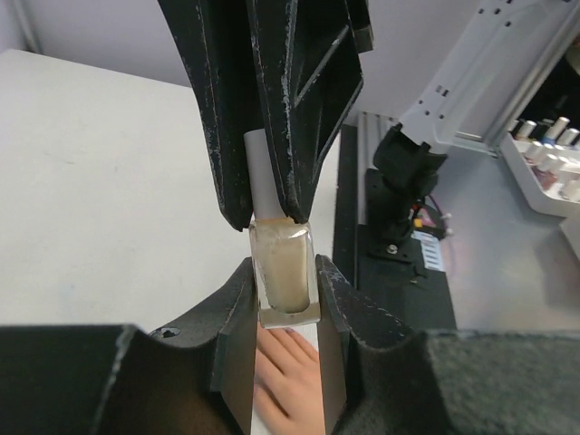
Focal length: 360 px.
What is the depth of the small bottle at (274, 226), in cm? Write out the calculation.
Physical size ≈ 1.8 cm
Edges: (249, 230), (305, 223)
Size in pixels = √((305 − 249)² + (230 − 223)²) = 56 px
Distance from the camera = focal length × physical size ÷ size in pixels = 360 × 1.8 ÷ 56 = 11.6 cm
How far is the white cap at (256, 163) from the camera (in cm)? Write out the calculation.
Physical size ≈ 2.9 cm
Edges: (249, 131), (270, 219)
Size in pixels = √((270 − 249)² + (219 − 131)²) = 90 px
Distance from the camera = focal length × physical size ÷ size in pixels = 360 × 2.9 ÷ 90 = 11.6 cm
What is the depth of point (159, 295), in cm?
41.5
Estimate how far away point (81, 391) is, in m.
0.03
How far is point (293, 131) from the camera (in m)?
0.11
